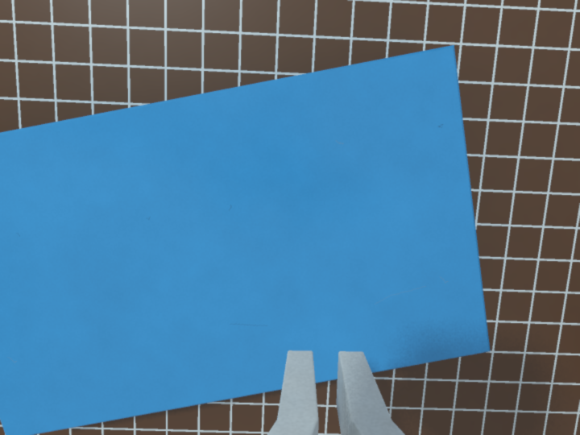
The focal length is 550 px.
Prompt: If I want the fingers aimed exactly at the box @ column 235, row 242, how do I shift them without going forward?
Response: Left by 3.0 cm, then up by 0.6 cm

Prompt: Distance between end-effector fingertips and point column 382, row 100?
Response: Approx. 11.6 cm

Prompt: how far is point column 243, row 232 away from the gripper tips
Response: Approx. 9.5 cm

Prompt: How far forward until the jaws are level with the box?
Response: Approx. 9.1 cm

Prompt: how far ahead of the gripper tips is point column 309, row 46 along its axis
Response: Approx. 14.0 cm

